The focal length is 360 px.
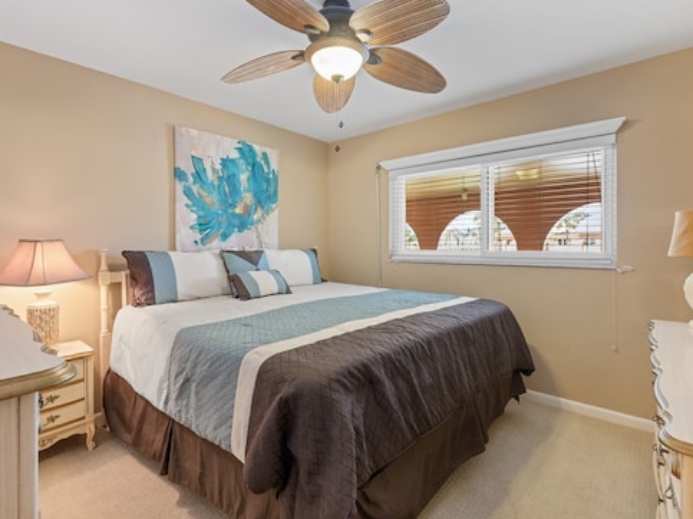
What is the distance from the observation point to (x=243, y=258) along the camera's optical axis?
297 cm

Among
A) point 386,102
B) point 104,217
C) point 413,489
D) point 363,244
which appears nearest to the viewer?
point 413,489

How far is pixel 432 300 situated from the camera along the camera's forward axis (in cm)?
258

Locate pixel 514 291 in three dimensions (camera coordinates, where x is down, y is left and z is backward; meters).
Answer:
(0.25, -1.36, -2.92)

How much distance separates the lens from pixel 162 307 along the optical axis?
232 centimetres

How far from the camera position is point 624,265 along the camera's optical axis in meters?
2.42

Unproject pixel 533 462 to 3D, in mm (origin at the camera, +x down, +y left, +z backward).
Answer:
(1139, -1053, -2086)

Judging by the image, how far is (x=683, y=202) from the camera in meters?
2.21

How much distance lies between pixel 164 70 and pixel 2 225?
4.56 ft

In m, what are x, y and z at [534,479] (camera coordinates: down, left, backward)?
(1.15, -0.99, -1.94)

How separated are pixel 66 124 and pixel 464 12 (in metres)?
2.53

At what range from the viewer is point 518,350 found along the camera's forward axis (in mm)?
2441

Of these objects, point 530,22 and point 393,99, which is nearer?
point 530,22

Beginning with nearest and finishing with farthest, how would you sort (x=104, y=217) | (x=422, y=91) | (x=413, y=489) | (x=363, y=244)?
(x=413, y=489) < (x=422, y=91) < (x=104, y=217) < (x=363, y=244)

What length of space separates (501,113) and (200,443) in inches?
120

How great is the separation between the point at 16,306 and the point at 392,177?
3036 millimetres

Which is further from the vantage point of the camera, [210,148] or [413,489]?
[210,148]

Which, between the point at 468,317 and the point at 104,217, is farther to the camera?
the point at 104,217

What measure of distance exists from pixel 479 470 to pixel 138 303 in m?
2.30

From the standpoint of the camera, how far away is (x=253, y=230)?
3.43m

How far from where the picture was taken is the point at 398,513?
1.51 meters

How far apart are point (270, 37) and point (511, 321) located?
7.70ft

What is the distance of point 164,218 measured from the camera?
2.87 metres
